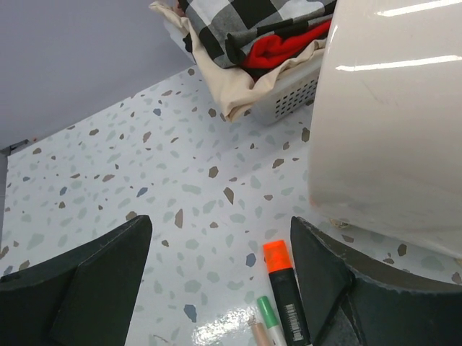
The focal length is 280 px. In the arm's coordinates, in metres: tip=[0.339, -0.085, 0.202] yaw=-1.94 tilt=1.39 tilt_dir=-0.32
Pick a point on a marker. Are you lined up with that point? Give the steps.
Marker: at (281, 272)
Spot straight below the gripper: (270, 284)
Error right in the picture: about 0.014 m
Error up in the picture: about 0.011 m
Picture right, in the arm's axes = (cos(yaw), sin(yaw)) = (cos(-1.94), sin(-1.94)) = (-0.361, -0.933)
Picture up, in the arm's axes = (-sin(yaw), cos(yaw)) = (0.933, -0.361)
Move = error right * picture right + error up * picture up = 0.014 * (-0.361, -0.933) + 0.011 * (0.933, -0.361) = (0.005, -0.017) m
New position = tip + move = (0.339, -0.085) + (0.005, -0.017) = (0.344, -0.102) m
Length of the move = sqrt(0.005^2 + (-0.017)^2) = 0.018 m
Lined up (within 0.02 m)? 0.018 < 0.02, so yes
